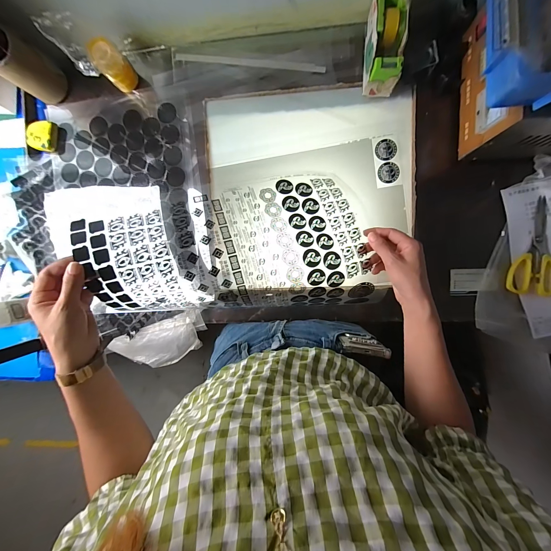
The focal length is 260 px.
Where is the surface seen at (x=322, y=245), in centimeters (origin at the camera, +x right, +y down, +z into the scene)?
(6.9, -4.4, 38.0)

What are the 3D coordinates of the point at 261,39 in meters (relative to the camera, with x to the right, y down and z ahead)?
(-0.028, -0.481, 0.526)

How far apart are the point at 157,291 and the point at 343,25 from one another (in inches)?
24.06

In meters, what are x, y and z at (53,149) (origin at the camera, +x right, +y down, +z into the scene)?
(-0.506, -0.288, 0.589)

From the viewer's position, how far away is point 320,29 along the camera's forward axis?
512 millimetres

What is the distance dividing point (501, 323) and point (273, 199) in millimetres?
502

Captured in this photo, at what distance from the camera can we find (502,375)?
0.81 meters

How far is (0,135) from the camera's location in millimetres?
613

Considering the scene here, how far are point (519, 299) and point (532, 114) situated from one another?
13.27 inches

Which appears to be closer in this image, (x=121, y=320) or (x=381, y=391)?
(x=381, y=391)

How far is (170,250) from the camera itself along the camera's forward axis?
0.34 m

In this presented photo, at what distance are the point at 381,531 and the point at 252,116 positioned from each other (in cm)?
63.5

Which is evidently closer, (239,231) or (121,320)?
(239,231)

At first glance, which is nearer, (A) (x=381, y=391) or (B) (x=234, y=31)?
(A) (x=381, y=391)

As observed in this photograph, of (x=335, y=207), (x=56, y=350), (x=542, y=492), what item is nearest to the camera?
(x=56, y=350)

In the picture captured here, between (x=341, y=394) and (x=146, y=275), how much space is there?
273mm

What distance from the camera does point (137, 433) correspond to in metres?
0.34

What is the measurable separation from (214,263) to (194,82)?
1.483ft

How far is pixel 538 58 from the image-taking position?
0.27m

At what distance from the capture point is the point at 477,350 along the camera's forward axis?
89.9 cm

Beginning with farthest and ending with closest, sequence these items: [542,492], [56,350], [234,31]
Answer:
[542,492] > [234,31] > [56,350]

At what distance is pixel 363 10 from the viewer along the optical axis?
0.48 meters

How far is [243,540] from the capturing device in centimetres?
15.2
